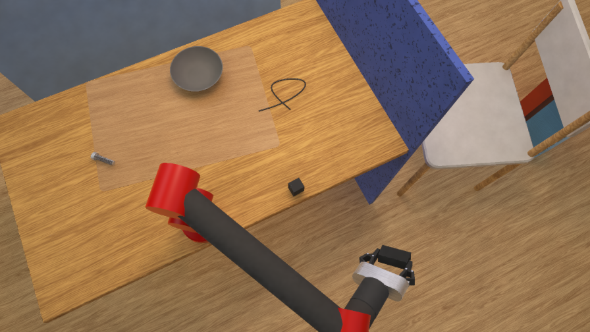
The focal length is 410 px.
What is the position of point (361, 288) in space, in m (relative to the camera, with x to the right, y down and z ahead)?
(0.156, 0.287, 0.951)

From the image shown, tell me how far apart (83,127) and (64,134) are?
0.198 feet

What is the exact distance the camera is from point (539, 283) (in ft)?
5.976

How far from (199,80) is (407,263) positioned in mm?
871

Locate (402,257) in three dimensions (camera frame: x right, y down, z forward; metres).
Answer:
(0.272, 0.232, 1.034)

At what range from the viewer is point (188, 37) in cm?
186.9

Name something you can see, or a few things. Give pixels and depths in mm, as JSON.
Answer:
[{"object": "block", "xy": [295, 187], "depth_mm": 1196}, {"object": "bowl", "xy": [196, 68], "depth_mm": 1369}, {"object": "bolt", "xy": [102, 159], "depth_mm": 1238}]

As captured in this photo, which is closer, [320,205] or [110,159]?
[110,159]

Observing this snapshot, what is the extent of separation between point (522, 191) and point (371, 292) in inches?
54.83

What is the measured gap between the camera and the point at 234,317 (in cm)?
174.3

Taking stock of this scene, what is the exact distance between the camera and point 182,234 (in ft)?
3.896

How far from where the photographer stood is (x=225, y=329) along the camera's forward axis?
67.99 inches

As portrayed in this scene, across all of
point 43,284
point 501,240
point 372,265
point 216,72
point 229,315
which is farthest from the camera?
point 501,240

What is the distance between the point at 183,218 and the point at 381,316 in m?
1.214

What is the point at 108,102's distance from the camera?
1.324 meters

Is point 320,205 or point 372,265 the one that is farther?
point 320,205

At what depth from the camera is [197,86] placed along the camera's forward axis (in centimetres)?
134.6

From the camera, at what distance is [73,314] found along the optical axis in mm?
1733
